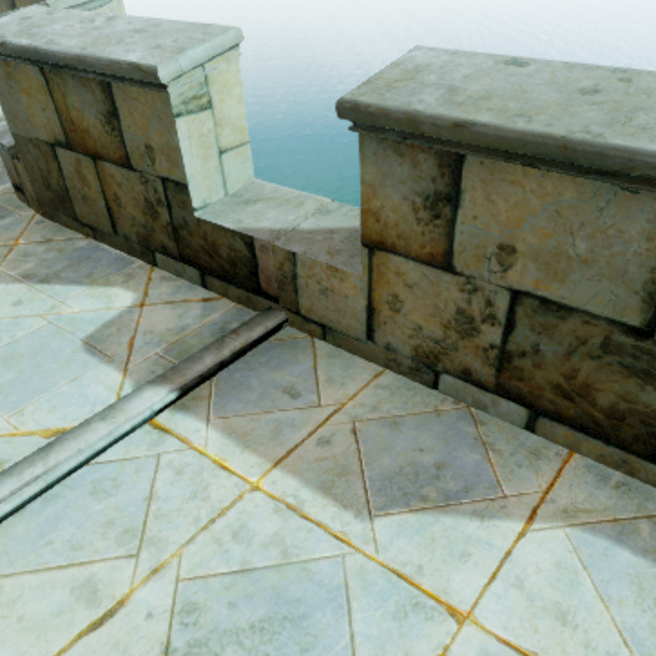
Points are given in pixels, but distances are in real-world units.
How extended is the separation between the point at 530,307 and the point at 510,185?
1.79 feet

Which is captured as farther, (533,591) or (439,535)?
(439,535)

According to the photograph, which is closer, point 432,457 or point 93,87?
point 432,457

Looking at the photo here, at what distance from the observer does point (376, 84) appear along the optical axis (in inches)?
110

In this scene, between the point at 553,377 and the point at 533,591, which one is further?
the point at 553,377

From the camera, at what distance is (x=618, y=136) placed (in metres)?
2.09

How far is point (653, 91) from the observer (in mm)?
2299

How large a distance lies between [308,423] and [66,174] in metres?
3.21

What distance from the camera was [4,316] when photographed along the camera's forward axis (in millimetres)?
4177

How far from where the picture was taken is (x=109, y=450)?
3001 mm

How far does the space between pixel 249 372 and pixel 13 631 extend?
1.76 m

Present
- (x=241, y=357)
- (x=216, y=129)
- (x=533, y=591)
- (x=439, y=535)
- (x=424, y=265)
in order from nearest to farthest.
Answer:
(x=533, y=591)
(x=439, y=535)
(x=424, y=265)
(x=241, y=357)
(x=216, y=129)

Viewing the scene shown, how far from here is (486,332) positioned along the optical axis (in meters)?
2.84

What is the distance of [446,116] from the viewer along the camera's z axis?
2434 millimetres

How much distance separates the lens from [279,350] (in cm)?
366

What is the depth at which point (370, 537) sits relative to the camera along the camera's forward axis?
2.45 meters

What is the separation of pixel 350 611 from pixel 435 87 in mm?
2237

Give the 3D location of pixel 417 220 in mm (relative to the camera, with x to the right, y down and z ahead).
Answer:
(433, -497, 2818)

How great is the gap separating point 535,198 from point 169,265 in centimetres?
296

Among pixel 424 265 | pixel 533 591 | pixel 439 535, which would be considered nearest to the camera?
pixel 533 591

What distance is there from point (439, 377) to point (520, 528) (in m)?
0.98

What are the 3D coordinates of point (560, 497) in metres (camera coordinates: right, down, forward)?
(1.08, 0.79, 2.57)

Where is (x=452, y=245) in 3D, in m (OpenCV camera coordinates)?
(0.59, -0.37, 2.75)
